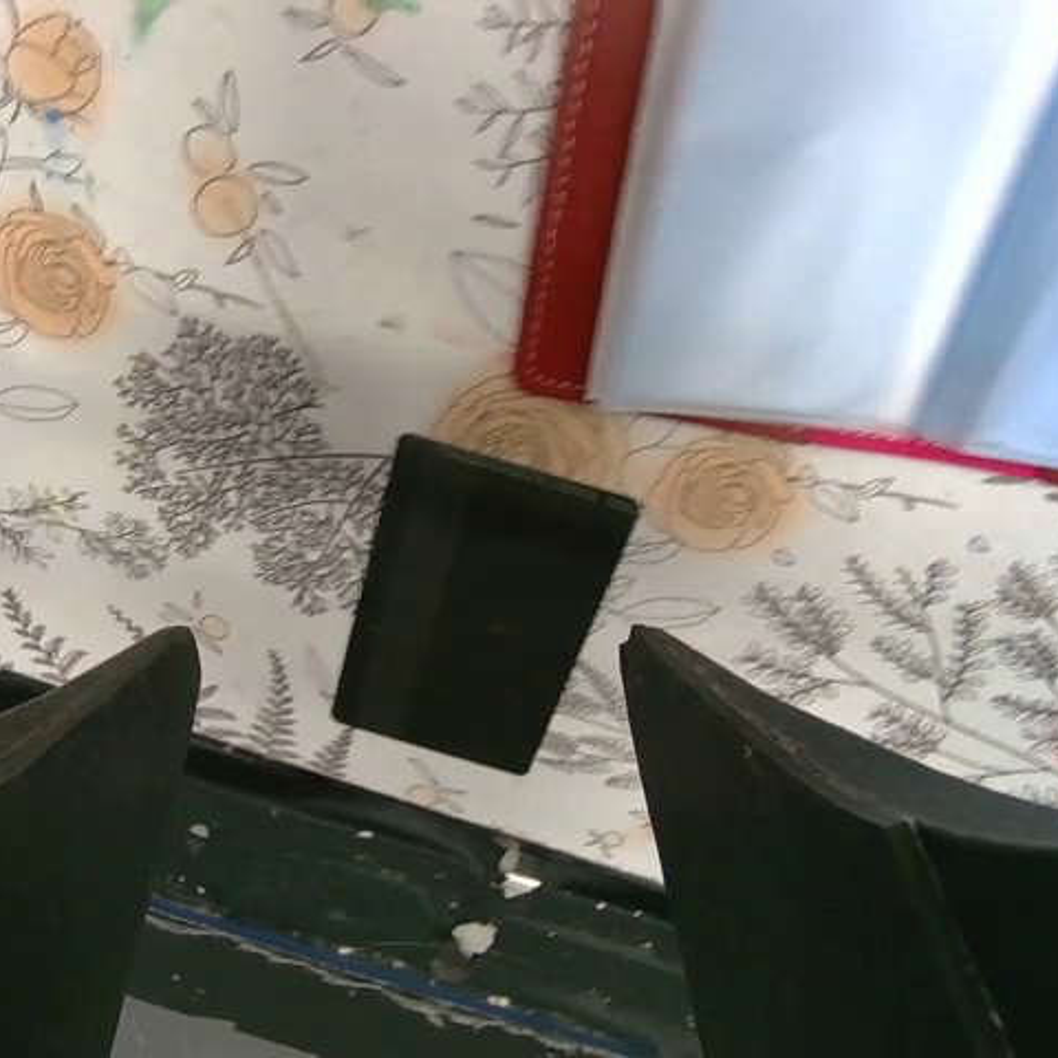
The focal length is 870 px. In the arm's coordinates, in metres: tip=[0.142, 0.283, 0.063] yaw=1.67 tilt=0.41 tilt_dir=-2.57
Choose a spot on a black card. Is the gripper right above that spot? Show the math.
Black card: pixel (492, 563)
Going straight down, the gripper lands at: (455, 521)
Offset right in the image: about 0.008 m
Offset up in the image: about -0.010 m
Image right, in the arm's axes = (cos(yaw), sin(yaw)) = (cos(1.67), sin(1.67)) = (-0.099, 0.995)
Image up, in the arm's axes = (-sin(yaw), cos(yaw)) = (-0.995, -0.099)
Move = offset right * image right + offset up * image up = 0.008 * (-0.099, 0.995) + (-0.010) * (-0.995, -0.099) = (0.009, 0.009) m
New position = tip + move = (0.142, 0.283) + (0.009, 0.009) = (0.151, 0.292) m
Distance to move = sqrt(0.009^2 + 0.009^2) = 0.013 m
Lined up (within 0.02 m)? 0.013 < 0.02, so yes
